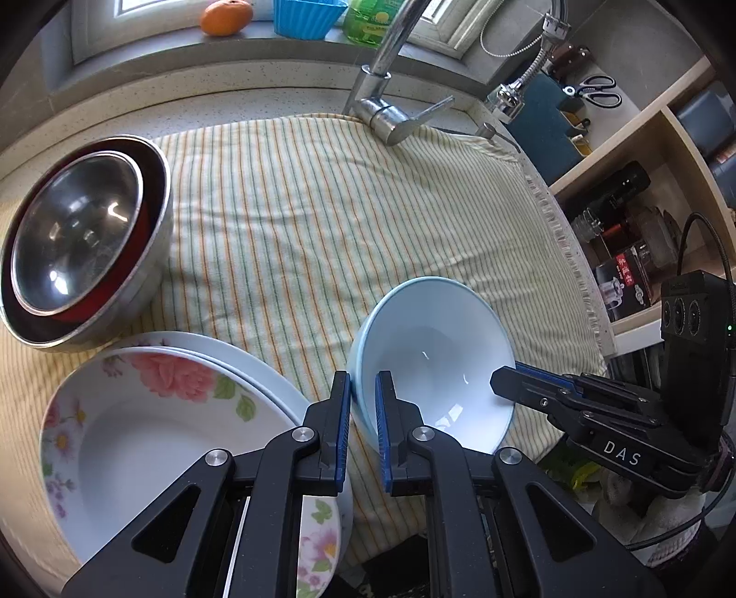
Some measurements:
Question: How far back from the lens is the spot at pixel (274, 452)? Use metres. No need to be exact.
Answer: 0.07 metres.

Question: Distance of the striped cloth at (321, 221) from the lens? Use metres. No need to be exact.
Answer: 0.23 metres.

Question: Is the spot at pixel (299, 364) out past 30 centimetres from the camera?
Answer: No.

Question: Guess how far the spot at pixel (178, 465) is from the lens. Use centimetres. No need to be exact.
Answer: 12 centimetres.

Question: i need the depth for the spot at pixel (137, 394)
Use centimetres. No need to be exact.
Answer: 11 centimetres.

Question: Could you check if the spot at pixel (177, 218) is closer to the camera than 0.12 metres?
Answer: No.

